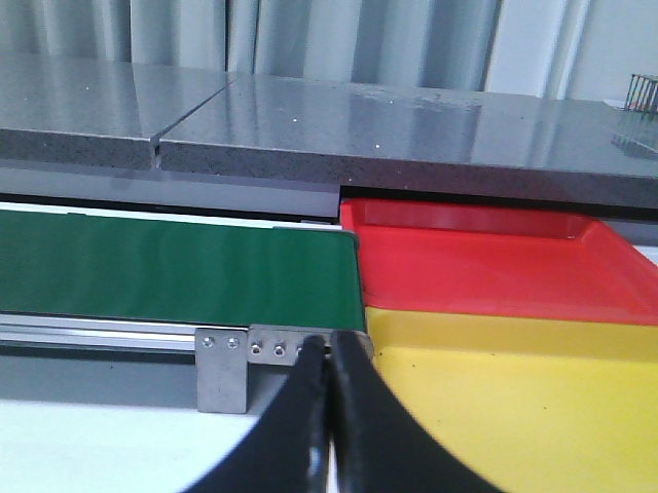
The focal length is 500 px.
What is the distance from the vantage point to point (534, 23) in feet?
3.858

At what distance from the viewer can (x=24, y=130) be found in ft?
1.963

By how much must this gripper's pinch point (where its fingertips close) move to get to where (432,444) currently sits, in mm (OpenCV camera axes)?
(12, -2, -44)

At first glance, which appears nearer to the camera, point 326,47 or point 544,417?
point 544,417

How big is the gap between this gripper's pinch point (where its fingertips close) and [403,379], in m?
0.287

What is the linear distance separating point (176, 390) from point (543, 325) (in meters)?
0.294

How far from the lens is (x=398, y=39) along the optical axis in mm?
1276

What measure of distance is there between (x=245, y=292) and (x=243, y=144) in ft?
0.979

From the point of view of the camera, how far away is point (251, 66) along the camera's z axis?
128.9 cm

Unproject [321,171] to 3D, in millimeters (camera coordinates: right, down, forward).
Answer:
(-5, -77, 610)

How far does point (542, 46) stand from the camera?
118.9 cm

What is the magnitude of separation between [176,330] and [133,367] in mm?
87

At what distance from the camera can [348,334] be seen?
0.113 m

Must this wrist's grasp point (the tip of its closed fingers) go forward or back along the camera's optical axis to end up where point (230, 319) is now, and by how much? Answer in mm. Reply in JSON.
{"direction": "forward", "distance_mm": 211}

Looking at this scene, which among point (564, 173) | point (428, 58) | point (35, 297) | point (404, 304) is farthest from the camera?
point (428, 58)

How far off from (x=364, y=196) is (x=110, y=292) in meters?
0.365

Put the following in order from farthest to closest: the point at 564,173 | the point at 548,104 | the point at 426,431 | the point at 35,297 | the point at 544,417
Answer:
the point at 548,104 > the point at 564,173 > the point at 544,417 > the point at 35,297 > the point at 426,431

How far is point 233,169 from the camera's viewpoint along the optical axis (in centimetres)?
61.3

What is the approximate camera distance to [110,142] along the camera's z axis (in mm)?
600

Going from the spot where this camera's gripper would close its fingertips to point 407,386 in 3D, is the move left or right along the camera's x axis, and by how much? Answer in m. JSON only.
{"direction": "right", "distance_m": 0.058}

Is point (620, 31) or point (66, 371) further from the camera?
point (620, 31)

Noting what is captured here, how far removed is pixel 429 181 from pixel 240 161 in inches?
9.00

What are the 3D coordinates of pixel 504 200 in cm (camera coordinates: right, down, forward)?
(22.4, -4.3, 63.8)

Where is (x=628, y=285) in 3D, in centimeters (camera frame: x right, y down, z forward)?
(31.8, 5.3, 53.6)

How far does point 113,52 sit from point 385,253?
1.035 m

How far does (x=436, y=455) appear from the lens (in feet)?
0.226
